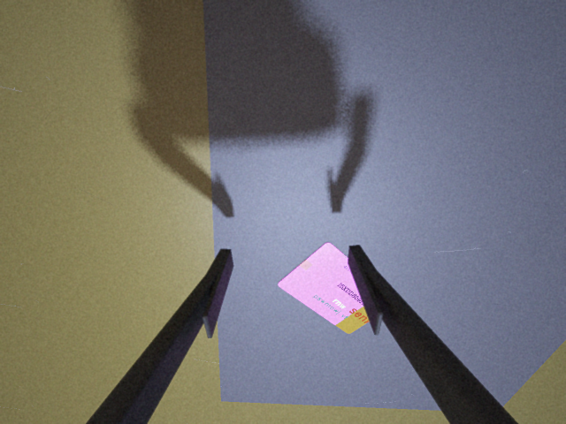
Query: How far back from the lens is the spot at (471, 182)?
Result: 0.147 m
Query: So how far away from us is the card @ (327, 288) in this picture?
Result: 0.184 m
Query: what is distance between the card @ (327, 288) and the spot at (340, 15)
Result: 0.169 m
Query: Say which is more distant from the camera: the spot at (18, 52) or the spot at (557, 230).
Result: the spot at (557, 230)
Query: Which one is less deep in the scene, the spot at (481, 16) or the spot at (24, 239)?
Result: the spot at (481, 16)
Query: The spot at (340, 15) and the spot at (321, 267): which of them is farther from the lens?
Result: the spot at (321, 267)
